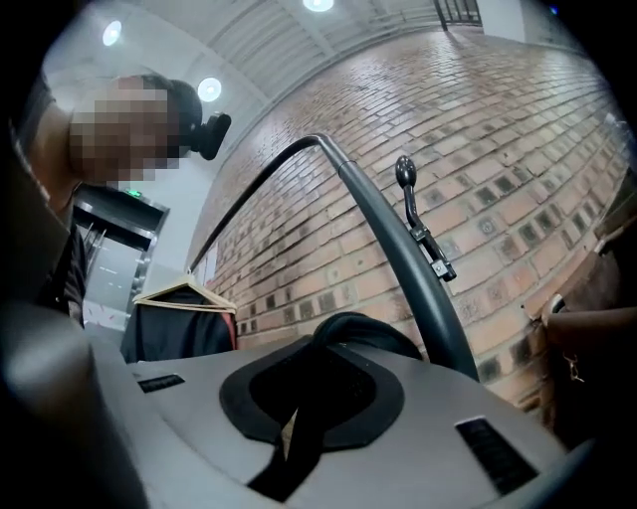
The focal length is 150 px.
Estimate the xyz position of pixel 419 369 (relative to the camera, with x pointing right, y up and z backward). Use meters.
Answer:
(0.048, -0.056, -0.053)

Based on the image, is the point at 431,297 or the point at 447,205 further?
the point at 447,205

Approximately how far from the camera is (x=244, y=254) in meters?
0.719

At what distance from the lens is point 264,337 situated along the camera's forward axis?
1.524ft

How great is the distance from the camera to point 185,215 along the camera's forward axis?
6.999 feet

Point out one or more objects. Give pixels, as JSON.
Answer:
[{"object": "wooden hanger", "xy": [179, 297]}]

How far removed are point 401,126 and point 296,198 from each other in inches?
19.90

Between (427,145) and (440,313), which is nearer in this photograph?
(440,313)

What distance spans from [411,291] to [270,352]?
0.092 meters

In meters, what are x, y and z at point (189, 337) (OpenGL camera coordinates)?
(-0.509, -0.334, -0.435)

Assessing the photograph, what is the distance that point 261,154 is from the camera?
123.3cm

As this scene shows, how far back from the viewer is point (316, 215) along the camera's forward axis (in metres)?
0.510

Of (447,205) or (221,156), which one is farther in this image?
(221,156)

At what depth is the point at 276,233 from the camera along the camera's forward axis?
613mm

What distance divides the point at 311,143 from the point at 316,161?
0.418m

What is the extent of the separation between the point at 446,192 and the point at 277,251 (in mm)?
564

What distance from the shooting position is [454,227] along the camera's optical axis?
258 millimetres

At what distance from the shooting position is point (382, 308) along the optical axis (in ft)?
0.977
